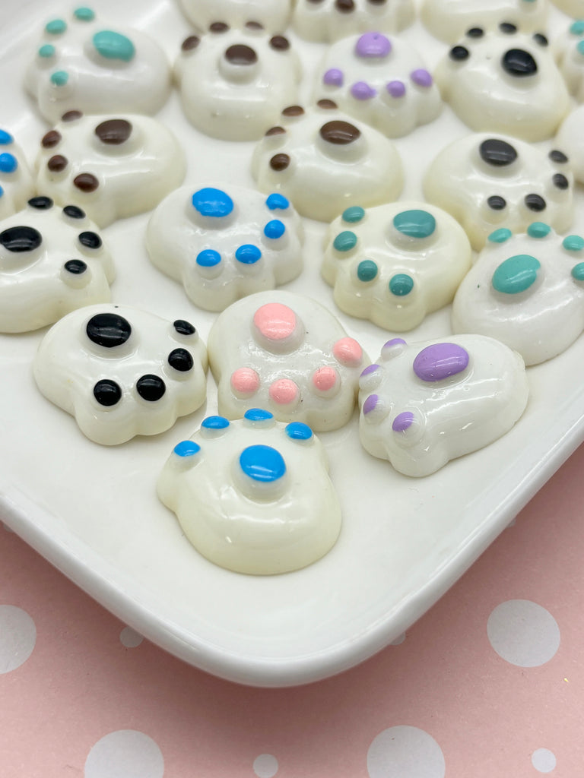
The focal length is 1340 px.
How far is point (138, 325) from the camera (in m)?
0.172
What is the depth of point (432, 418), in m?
0.164
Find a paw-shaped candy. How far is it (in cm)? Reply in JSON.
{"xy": [253, 494], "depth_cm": 15.8}
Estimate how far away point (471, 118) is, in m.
0.206
